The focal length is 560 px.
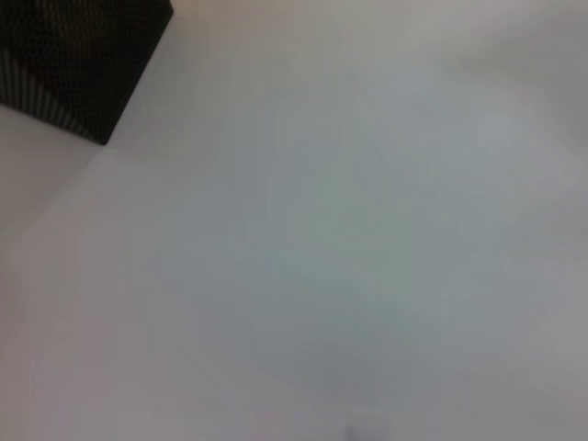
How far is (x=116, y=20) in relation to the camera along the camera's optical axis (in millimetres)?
209

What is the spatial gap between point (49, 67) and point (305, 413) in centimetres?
15.4

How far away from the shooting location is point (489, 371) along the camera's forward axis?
21.8cm

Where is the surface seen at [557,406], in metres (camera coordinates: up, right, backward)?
(-0.070, 0.102, -0.215)

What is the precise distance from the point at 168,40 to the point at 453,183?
0.14m

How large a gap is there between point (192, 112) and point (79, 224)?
0.07 meters

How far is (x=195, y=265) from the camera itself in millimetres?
231

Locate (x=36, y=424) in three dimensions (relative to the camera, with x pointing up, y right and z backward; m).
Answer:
(-0.078, -0.098, -0.220)

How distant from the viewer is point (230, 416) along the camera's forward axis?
0.22 metres

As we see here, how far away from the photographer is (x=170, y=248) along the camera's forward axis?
0.23m

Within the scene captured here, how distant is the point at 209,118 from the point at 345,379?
0.12 meters

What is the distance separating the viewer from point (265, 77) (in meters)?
0.25

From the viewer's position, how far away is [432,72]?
0.25m

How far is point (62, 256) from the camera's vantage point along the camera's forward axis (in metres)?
0.23

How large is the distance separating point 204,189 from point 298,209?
1.61 inches

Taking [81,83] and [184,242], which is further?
[184,242]

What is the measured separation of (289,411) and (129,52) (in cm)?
15.6

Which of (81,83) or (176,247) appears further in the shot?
(176,247)

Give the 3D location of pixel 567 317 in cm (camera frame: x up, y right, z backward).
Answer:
(-3.7, 11.0, -22.2)

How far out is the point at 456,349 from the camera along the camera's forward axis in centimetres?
22.1
